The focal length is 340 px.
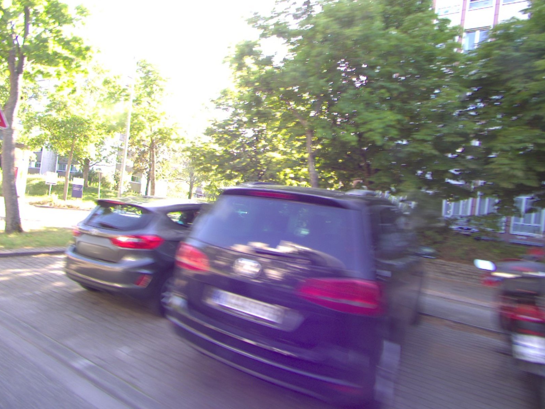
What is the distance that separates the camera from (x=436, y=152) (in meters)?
10.7

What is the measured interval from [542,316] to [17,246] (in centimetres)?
846

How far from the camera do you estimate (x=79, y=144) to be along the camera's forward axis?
25201mm

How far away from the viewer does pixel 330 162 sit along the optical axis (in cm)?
1376

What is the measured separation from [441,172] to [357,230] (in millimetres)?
8843

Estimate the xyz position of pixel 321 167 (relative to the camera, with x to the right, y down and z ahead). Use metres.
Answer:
(1.91, -1.40, 13.43)

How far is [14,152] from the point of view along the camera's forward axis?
819 cm

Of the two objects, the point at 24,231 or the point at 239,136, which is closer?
the point at 24,231

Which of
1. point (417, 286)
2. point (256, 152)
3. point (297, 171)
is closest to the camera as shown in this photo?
point (417, 286)

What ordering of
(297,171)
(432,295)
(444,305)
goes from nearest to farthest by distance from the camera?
(444,305) → (432,295) → (297,171)

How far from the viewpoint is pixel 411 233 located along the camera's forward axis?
12.7ft

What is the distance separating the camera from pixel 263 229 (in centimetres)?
257

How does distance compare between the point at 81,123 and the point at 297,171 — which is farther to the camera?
the point at 81,123

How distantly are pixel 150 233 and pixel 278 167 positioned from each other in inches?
365

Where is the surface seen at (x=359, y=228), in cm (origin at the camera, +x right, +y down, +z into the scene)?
(61, 16, 236)

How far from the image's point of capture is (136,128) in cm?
1961

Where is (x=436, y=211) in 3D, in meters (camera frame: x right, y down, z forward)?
(11.22, 0.47, 23.50)

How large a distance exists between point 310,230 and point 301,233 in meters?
0.06

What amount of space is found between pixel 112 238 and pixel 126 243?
7.5 inches

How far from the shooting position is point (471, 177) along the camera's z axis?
417 inches

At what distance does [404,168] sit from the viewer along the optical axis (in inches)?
489

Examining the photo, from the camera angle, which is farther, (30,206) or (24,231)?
(30,206)

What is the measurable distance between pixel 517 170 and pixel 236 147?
10.8 m
